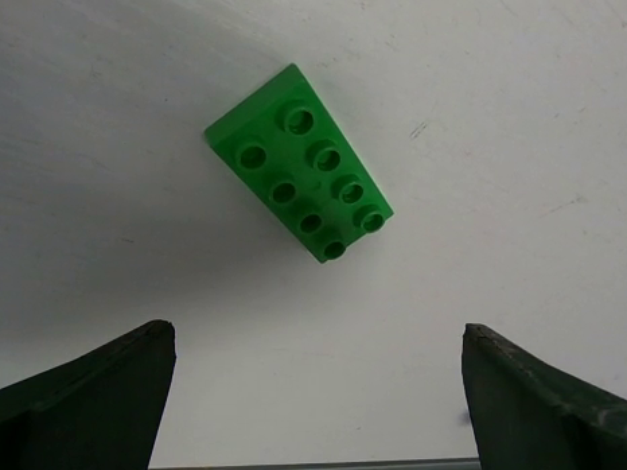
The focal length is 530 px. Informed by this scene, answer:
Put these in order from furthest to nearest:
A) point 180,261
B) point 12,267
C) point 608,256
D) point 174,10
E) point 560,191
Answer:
point 608,256 → point 560,191 → point 180,261 → point 12,267 → point 174,10

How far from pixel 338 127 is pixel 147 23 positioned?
6.1 centimetres

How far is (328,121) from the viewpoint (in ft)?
0.497

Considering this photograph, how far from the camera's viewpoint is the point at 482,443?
12.2cm

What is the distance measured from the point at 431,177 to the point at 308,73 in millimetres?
64

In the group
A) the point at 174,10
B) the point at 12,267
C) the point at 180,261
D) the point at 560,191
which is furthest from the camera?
the point at 560,191

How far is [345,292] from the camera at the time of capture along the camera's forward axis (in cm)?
21.5

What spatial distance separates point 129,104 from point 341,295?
113 millimetres

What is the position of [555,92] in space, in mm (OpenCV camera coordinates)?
(84, -50, 184)

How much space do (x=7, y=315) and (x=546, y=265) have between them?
22.9cm

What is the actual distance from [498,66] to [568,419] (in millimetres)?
125

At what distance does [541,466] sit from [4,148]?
0.140 m

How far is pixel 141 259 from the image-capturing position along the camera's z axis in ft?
0.559

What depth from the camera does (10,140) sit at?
0.441ft

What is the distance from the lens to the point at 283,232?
0.184 m

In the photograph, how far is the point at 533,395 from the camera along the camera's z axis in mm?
90

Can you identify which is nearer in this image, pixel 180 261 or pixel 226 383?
pixel 180 261

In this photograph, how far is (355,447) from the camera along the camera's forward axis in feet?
1.031

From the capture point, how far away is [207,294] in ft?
0.623

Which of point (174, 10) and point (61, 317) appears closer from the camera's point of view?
point (174, 10)

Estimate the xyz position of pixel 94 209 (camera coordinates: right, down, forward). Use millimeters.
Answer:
(-62, -7, 154)

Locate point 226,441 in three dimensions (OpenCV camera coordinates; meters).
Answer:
(-0.043, 0.103, 0.258)
